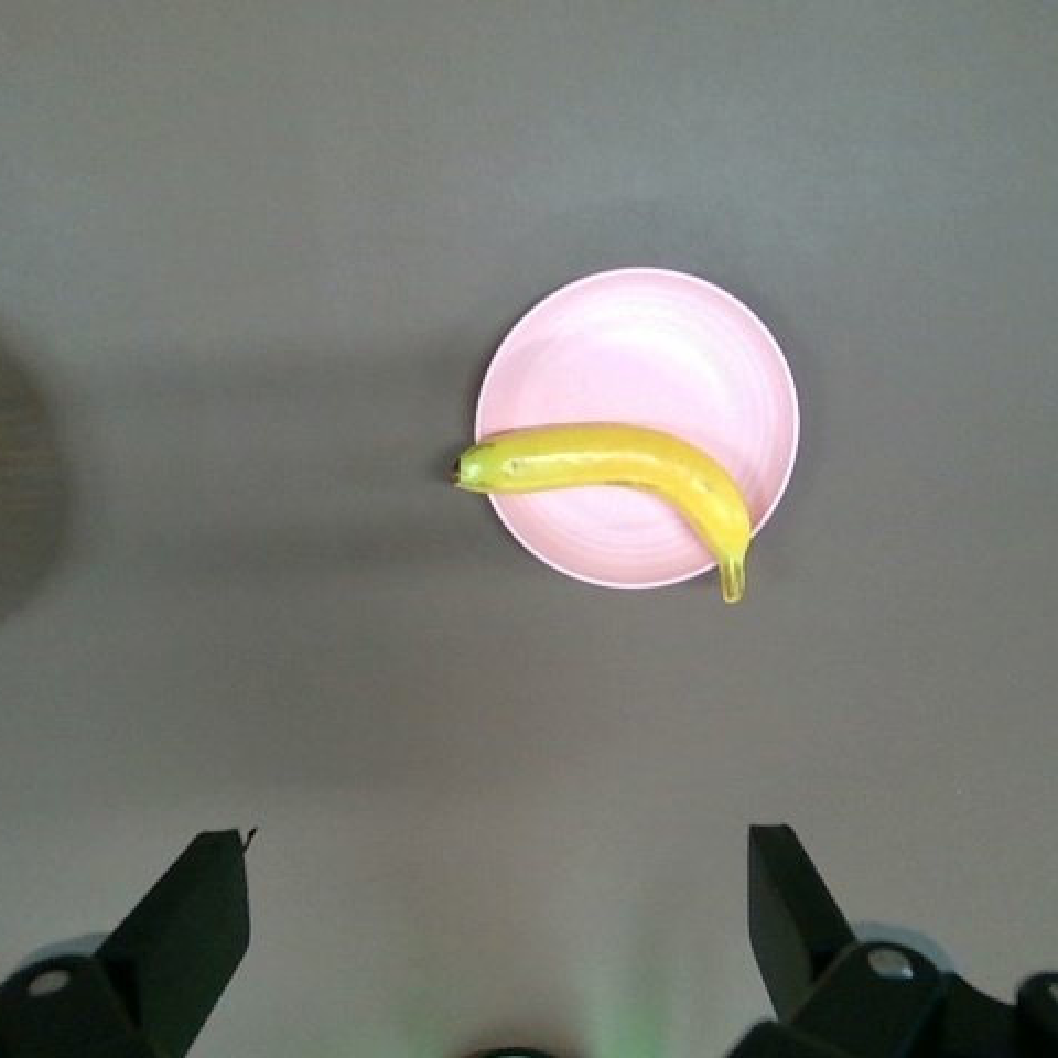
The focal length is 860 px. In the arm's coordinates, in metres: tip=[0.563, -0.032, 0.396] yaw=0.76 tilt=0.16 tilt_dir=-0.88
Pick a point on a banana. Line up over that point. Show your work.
Banana: pixel (576, 452)
Where the gripper would land: (535, 468)
Error right in the image ≈ 0.024 m
Error up in the image ≈ 0.008 m
Image right, in the arm's axes = (cos(yaw), sin(yaw)) = (cos(0.76), sin(0.76)) = (0.725, 0.689)
Image up, in the arm's axes = (-sin(yaw), cos(yaw)) = (-0.689, 0.725)
Move = error right × image right + error up × image up = 0.024 × (0.725, 0.689) + 0.008 × (-0.689, 0.725) = (0.012, 0.022) m
New position = tip + move = (0.563, -0.032) + (0.012, 0.022) = (0.575, -0.010) m
Distance to move = √(0.012² + 0.022²) = 0.025 m
Lined up before the move (within 0.02 m)? 0.025 ≥ 0.02, so no
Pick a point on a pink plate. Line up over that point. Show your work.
Pink plate: pixel (649, 347)
Where the gripper would land: (535, 468)
Error right in the image ≈ 0.070 m
Error up in the image ≈ 0.066 m
Image right, in the arm's axes = (cos(yaw), sin(yaw)) = (cos(0.76), sin(0.76)) = (0.725, 0.689)
Image up, in the arm's axes = (-sin(yaw), cos(yaw)) = (-0.689, 0.725)
Move = error right × image right + error up × image up = 0.070 × (0.725, 0.689) + 0.066 × (-0.689, 0.725) = (0.005, 0.096) m
New position = tip + move = (0.563, -0.032) + (0.005, 0.096) = (0.568, 0.064) m
Distance to move = √(0.005² + 0.096²) = 0.096 m
Lined up before the move (within 0.02 m)? 0.096 ≥ 0.02, so no
